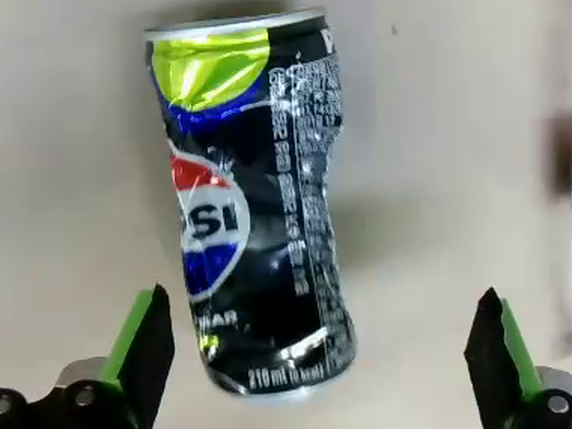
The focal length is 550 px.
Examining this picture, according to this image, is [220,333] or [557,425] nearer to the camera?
[557,425]

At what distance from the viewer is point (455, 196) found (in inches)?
7.90

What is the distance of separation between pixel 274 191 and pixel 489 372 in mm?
71

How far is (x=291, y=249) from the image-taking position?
14.5cm

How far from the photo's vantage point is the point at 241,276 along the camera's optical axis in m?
0.146

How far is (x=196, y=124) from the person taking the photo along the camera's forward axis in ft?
0.424

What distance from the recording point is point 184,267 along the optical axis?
0.497ft

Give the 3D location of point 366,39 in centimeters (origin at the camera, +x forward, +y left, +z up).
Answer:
(17.5, -2.7, 5.8)

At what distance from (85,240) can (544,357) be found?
0.213 metres

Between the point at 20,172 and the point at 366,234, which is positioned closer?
the point at 20,172

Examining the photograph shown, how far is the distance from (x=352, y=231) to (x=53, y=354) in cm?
12.4

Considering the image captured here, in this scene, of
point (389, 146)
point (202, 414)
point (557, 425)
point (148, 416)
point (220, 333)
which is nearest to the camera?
point (557, 425)

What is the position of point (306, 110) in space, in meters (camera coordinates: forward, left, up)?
(0.134, -0.005, 0.026)

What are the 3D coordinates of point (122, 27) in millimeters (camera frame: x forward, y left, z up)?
(160, 52, 58)

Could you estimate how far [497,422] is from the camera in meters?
0.114

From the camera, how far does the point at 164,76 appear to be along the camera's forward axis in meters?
0.128

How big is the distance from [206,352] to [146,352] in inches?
1.32

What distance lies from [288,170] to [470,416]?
0.580ft

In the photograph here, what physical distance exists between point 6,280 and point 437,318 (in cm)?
16.9

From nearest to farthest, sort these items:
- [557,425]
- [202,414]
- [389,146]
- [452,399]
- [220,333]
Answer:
[557,425], [220,333], [389,146], [202,414], [452,399]

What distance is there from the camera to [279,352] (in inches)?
5.99

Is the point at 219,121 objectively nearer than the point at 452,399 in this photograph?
Yes

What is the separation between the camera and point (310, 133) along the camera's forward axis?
0.137 m
